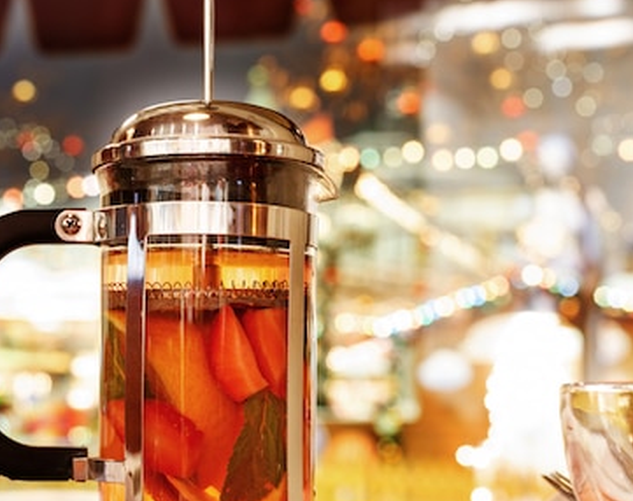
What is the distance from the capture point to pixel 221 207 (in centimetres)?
54

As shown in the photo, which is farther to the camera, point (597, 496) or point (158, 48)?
point (158, 48)

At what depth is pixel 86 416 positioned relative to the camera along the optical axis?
4.16m

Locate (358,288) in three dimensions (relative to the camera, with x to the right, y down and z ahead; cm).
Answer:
(14, 12, 400)

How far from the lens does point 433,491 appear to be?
12.3ft

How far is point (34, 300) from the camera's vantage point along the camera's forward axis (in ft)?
14.3

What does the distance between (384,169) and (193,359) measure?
139 inches

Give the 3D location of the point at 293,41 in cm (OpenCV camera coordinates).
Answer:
(-8, -72, 423)

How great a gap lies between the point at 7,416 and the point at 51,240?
377cm

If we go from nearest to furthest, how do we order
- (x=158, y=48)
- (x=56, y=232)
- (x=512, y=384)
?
(x=56, y=232) < (x=512, y=384) < (x=158, y=48)

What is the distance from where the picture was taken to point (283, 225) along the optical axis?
0.55 meters

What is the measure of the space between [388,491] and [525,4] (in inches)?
66.2

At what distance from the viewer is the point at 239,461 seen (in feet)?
1.71

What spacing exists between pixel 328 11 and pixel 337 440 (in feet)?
4.59

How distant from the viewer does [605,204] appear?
3905 mm

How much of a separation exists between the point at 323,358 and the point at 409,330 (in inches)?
12.1

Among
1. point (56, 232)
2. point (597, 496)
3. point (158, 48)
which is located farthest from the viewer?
point (158, 48)

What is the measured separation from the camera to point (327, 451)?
3.89 metres

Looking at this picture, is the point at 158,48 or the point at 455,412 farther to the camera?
the point at 158,48

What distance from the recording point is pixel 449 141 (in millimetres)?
4034

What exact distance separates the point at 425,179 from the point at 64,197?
1.32m

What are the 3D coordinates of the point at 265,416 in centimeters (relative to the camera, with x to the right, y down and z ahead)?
(-2, 7, 53)

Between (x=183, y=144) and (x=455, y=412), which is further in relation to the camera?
(x=455, y=412)
